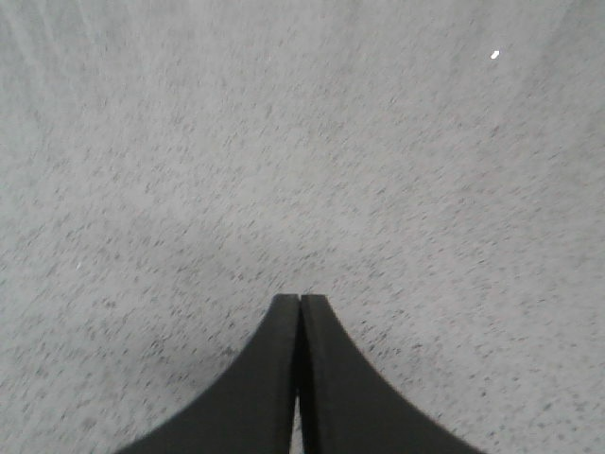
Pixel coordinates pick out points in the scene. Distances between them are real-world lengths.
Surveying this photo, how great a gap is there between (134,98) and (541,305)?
363mm

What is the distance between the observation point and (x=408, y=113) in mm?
421

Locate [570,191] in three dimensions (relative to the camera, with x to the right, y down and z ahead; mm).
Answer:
(219, -20, 379)

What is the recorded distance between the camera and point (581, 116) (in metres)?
0.43

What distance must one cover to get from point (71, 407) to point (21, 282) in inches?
3.72

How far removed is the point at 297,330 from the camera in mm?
95

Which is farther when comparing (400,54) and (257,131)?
(400,54)

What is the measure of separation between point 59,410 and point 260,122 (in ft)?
0.85

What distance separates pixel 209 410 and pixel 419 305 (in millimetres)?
266

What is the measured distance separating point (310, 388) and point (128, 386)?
0.23 m

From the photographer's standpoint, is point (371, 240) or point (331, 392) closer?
point (331, 392)

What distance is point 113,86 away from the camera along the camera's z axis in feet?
1.39

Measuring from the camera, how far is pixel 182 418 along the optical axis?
64 millimetres

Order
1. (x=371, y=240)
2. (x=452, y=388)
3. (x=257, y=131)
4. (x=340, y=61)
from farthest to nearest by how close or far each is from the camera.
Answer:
1. (x=340, y=61)
2. (x=257, y=131)
3. (x=371, y=240)
4. (x=452, y=388)

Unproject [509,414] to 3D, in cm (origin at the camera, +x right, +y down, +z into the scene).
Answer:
(12.3, 11.7, 27.7)

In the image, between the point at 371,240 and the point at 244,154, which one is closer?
the point at 371,240

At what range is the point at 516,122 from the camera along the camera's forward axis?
421 mm

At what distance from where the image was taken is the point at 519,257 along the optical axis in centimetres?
34.0

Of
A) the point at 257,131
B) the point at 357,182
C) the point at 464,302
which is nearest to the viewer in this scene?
the point at 464,302

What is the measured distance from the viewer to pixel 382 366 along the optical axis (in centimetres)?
28.9

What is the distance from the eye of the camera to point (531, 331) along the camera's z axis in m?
0.31

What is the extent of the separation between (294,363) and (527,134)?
39.3 cm

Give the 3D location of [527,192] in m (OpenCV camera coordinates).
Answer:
(0.182, -0.019, 0.375)
